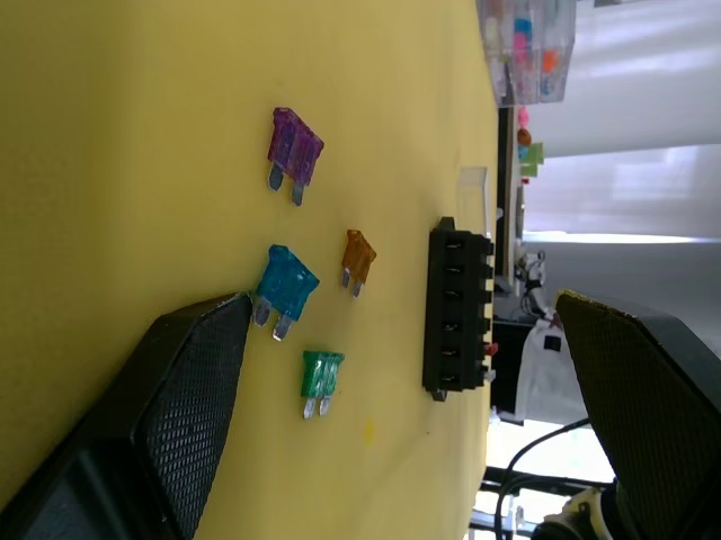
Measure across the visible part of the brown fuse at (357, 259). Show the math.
Real size ≈ 2.1 cm
Edge pixels: (352, 295), (362, 236)
Size in pixels = √((362 - 352)² + (295 - 236)²) = 60 px
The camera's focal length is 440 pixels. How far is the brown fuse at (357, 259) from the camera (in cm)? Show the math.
Depth = focal length × real size / size in pixels = 440 × 2.1 / 60 = 15.4 cm
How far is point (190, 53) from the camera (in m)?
0.078
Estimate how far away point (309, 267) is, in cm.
12.4
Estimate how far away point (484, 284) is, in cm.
26.0
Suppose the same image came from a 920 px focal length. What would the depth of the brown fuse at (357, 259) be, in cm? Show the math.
Depth = focal length × real size / size in pixels = 920 × 2.1 / 60 = 32.2 cm
